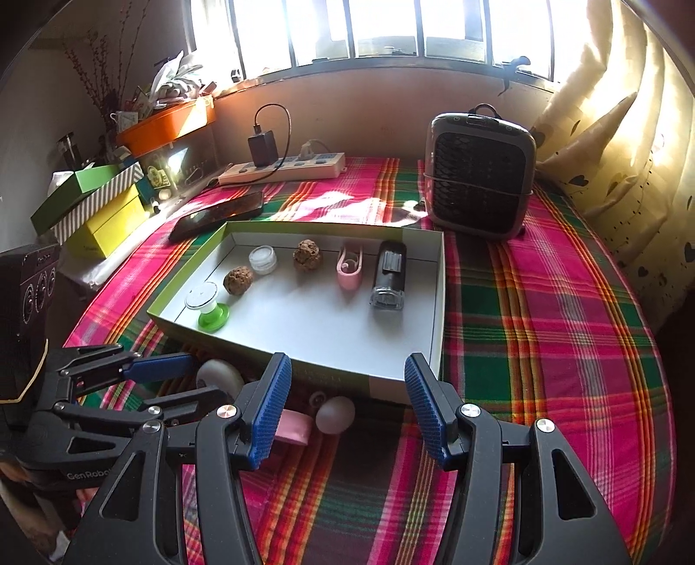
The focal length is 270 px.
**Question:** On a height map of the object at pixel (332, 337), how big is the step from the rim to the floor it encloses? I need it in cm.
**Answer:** 3.5 centimeters

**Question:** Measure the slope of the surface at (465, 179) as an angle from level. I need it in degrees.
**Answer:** 81 deg

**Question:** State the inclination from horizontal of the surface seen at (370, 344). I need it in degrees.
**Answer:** 0 deg

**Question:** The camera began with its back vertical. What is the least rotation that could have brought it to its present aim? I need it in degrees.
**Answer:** 44 deg

